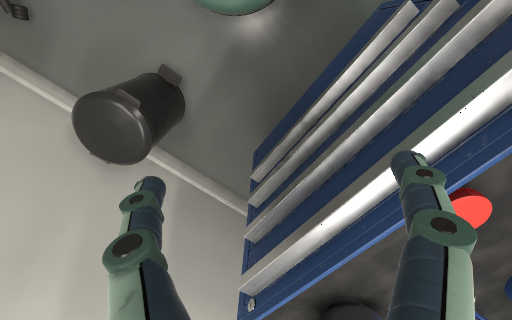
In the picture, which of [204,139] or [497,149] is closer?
[497,149]

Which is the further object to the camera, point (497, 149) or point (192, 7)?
point (192, 7)

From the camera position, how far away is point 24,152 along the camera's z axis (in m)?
0.749

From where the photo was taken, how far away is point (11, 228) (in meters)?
0.594

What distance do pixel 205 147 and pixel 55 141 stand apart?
0.569 metres

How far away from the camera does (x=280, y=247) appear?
0.380m

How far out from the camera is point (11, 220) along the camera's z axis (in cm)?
60.5

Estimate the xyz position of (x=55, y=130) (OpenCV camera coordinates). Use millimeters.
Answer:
(-759, -112, 879)

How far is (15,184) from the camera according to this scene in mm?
669

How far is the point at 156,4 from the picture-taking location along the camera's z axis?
34.21 inches

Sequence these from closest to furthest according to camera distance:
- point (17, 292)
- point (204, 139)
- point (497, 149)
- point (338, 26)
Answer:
point (497, 149) → point (17, 292) → point (338, 26) → point (204, 139)

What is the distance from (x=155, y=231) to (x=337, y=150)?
385mm

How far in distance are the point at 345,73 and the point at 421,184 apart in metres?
0.582

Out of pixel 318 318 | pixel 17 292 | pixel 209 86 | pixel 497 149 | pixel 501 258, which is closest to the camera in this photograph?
pixel 497 149

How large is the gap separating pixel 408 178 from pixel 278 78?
38.47 inches

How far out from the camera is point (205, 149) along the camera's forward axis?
115.9cm

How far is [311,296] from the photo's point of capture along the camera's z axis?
1.196 feet

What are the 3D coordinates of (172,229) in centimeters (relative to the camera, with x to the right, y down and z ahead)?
(-32.0, 26.6, 89.0)

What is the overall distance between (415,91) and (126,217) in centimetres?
42.1

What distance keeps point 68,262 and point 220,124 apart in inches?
28.59

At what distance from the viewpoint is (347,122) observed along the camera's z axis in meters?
0.496

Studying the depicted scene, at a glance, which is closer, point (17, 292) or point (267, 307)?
point (267, 307)

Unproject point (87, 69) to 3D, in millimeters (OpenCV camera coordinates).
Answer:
(-720, -387, 993)
